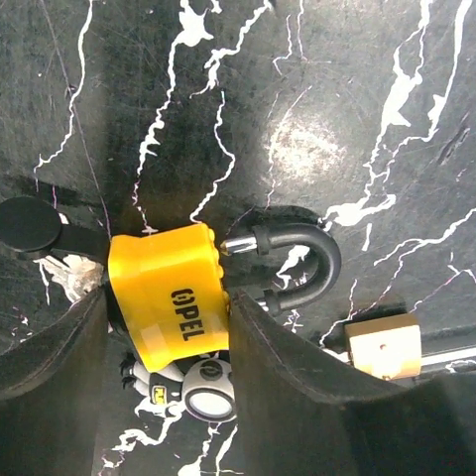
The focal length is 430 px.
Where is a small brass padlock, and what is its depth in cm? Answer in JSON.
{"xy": [388, 345], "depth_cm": 16.8}
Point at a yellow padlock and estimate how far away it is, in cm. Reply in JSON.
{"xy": [165, 296], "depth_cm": 13.8}
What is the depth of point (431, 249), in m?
0.155
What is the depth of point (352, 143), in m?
0.137
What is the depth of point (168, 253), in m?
0.136
